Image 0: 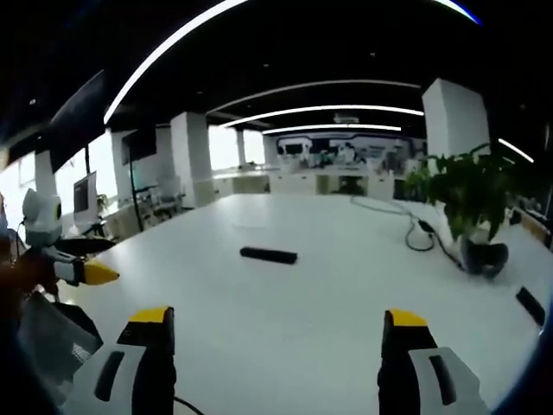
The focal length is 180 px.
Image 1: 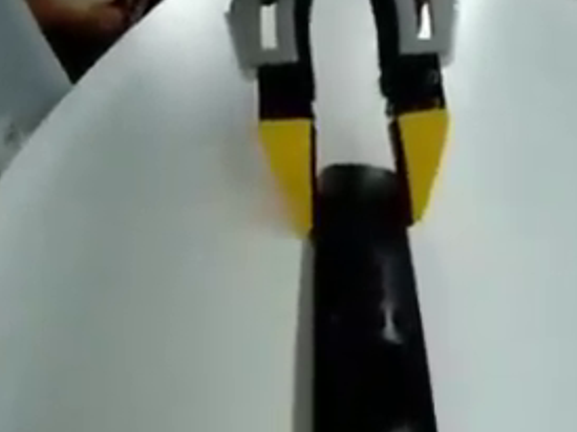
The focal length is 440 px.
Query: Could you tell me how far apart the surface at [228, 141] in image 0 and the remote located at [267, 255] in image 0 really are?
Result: 5.2 metres
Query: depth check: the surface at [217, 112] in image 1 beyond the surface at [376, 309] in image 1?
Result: Yes
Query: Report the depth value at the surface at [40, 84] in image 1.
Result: 0.3 metres
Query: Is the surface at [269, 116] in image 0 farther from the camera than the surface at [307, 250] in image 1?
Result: Yes
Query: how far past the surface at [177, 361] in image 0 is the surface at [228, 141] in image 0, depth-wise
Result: 4.6 metres
